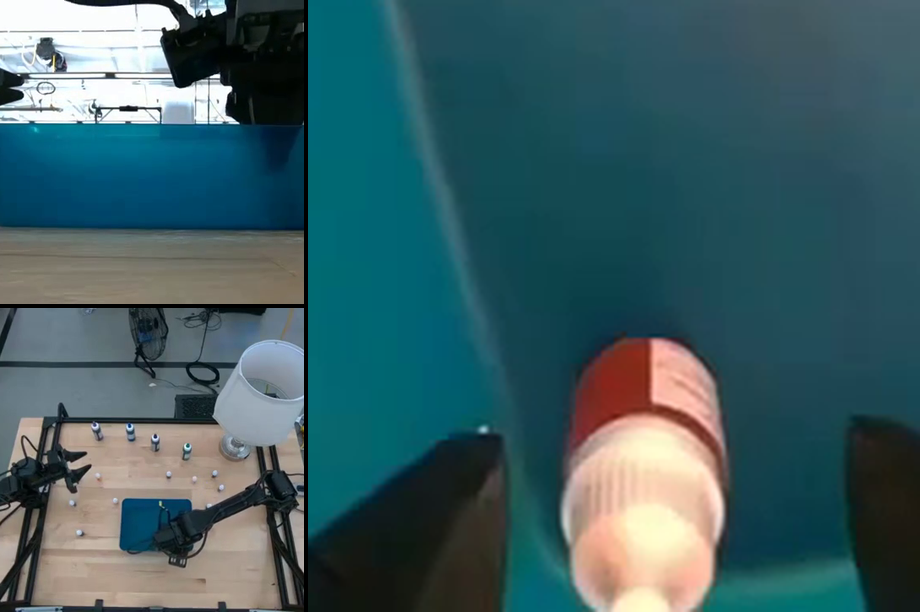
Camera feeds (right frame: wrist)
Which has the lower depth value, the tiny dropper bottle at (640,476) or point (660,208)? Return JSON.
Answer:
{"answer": "tiny dropper bottle at (640,476)"}
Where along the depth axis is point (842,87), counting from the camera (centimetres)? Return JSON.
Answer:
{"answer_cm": 12.9}
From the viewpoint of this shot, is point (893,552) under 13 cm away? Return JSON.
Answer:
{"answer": true}
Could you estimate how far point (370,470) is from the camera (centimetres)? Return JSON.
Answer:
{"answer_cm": 11.6}
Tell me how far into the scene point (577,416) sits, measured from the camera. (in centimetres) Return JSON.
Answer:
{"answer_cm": 13.2}
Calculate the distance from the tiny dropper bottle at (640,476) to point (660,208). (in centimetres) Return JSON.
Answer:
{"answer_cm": 3.9}
